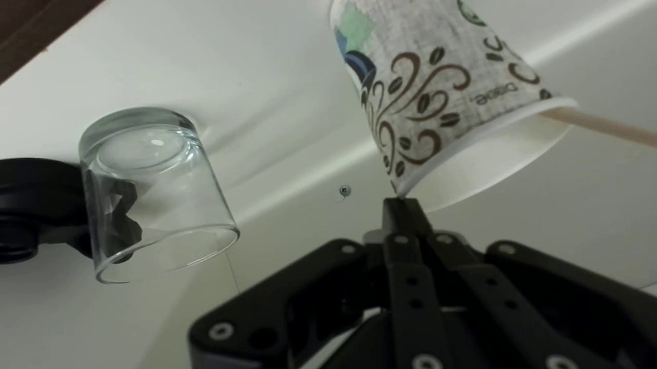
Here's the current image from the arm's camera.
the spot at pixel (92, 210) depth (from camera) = 8 inches
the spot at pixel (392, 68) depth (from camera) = 7 inches
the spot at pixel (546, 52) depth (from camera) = 14 inches
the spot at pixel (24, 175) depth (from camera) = 9 inches
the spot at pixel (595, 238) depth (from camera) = 13 inches
